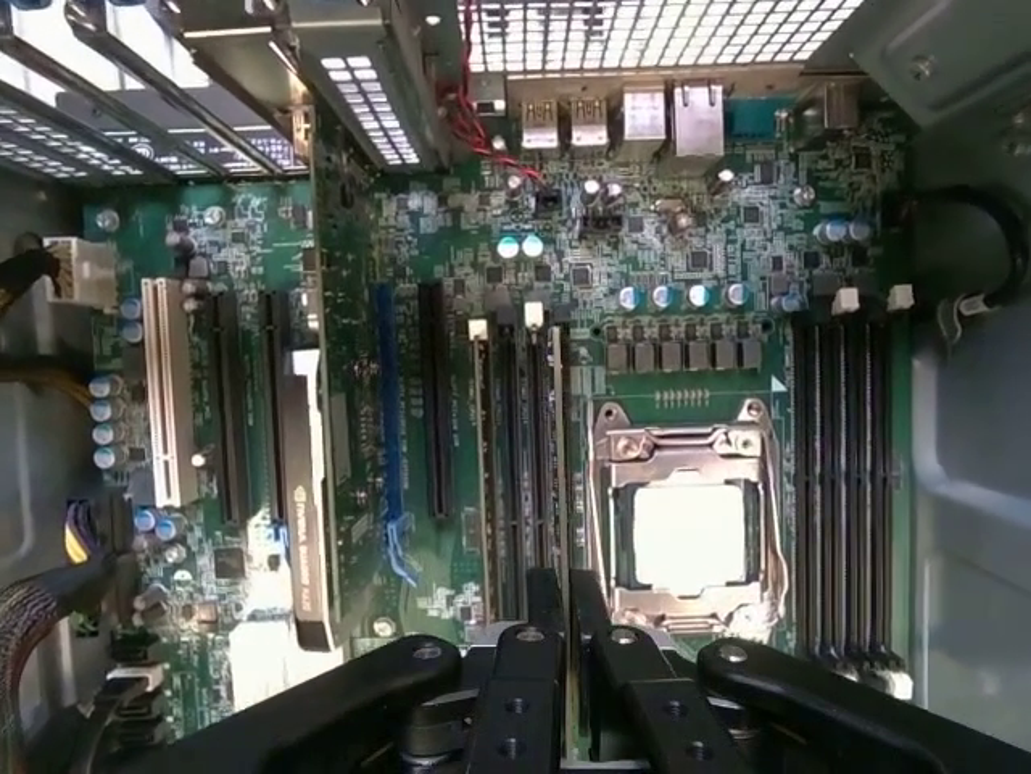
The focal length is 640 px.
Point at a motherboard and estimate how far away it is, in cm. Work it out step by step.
Location: (395, 394)
Opposite edges: (99, 447), (906, 373)
Size in the image = √((906 - 99)² + (447 - 373)²) = 810 px
True size ≈ 31.6 cm
Distance = focal length × true size / size in the image = 640 × 31.6 / 810 = 25.0 cm
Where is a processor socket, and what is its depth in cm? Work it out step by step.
Location: (685, 499)
Opposite edges: (685, 427), (689, 632)
Size in the image = √((689 - 685)² + (632 - 427)²) = 205 px
True size ≈ 8.1 cm
Distance = focal length × true size / size in the image = 640 × 8.1 / 205 = 25.3 cm
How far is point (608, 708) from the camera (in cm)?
9.7
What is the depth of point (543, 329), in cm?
24.0
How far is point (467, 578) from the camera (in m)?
0.253
